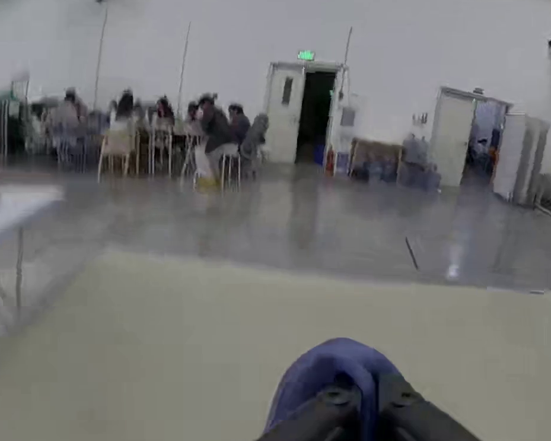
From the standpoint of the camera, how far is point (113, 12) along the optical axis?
6.832m

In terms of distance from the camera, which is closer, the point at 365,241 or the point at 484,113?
the point at 365,241

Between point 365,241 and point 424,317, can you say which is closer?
point 424,317

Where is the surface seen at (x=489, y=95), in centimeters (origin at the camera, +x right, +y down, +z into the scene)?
(442.7, -281.0, 591.5)

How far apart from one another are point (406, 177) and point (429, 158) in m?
1.079

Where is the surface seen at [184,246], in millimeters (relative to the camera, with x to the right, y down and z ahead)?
(-755, 201, 2760)

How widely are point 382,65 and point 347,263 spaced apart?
17.536ft

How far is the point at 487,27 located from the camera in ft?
17.925

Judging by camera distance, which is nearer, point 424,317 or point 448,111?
point 424,317

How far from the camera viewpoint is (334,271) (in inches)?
94.59

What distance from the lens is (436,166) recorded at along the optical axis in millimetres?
5995

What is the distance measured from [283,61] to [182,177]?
11.011ft

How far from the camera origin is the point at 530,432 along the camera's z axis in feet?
1.483

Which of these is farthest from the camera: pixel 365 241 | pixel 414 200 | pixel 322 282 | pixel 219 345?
pixel 414 200

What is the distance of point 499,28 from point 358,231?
6117mm

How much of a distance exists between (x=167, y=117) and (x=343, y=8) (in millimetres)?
4139

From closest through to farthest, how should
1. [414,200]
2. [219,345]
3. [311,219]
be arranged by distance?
[219,345], [311,219], [414,200]

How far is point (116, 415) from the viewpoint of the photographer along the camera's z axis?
1.875 ft

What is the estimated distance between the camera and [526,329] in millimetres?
808

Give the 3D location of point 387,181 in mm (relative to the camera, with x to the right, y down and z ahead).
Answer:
(2138, -779, 6261)

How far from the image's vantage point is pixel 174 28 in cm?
676.3

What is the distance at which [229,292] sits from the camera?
1.063m

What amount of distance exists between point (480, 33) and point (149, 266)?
763.7 centimetres
